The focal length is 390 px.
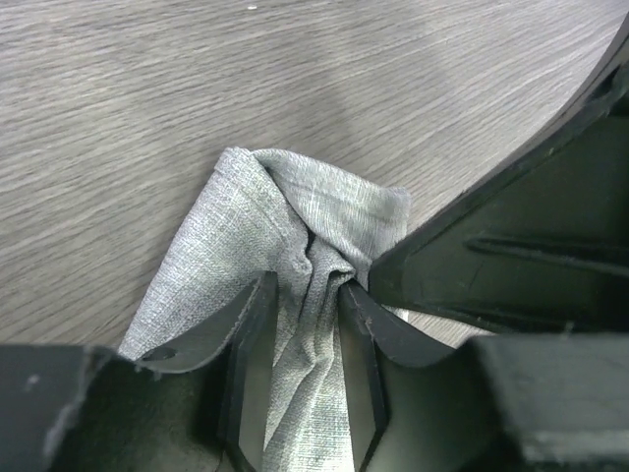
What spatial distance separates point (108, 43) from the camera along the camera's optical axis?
0.136 metres

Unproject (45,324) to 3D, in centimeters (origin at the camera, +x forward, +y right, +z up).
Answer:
(12.0, -8.5, -2.7)

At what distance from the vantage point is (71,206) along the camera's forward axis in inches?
4.97

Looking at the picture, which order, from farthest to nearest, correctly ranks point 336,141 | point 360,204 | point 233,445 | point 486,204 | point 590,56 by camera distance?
point 590,56
point 336,141
point 360,204
point 486,204
point 233,445

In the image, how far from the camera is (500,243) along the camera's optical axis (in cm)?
10.1

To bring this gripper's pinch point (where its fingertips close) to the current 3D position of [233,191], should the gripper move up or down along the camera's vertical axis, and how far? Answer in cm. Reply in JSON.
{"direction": "up", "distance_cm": 3.5}

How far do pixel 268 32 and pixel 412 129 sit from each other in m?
0.090

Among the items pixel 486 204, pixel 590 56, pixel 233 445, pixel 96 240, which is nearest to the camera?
pixel 233 445

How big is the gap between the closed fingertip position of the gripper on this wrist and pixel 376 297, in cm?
3.4

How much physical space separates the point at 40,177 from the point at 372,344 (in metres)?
0.116

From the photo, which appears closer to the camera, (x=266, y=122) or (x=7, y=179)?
(x=7, y=179)

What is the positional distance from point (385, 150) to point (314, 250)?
3.04 inches

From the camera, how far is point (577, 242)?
9.3 centimetres

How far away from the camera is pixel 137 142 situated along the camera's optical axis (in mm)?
138

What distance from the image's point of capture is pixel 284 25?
0.569 ft

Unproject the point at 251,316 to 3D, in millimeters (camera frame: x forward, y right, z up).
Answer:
(102, -17, -21)

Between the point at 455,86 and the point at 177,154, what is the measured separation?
6.80 inches

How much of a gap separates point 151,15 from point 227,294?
4.28 inches

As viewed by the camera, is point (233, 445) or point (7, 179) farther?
point (7, 179)

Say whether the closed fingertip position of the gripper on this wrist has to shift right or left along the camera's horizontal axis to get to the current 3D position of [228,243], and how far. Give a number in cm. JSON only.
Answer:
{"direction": "left", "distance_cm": 2.8}

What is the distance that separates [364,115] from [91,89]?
119mm

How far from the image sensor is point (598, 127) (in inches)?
3.27

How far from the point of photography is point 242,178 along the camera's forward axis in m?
0.143

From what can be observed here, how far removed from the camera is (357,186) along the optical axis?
0.155 m

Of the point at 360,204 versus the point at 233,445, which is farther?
the point at 360,204

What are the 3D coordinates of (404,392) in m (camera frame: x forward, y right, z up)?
(0.049, 0.011, -0.020)

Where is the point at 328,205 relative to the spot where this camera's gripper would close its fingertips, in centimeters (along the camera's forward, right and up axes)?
(0.2, 0.9, 3.1)
